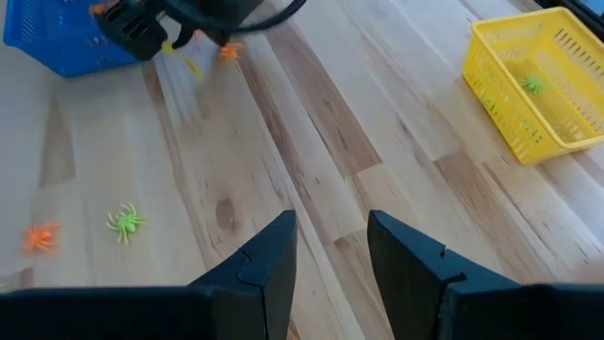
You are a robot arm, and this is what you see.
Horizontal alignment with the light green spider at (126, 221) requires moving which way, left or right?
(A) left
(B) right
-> (A) left
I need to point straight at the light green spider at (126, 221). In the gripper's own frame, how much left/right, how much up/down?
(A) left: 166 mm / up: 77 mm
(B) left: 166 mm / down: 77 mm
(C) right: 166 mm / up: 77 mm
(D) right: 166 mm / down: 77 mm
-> (B) left: 166 mm / down: 77 mm
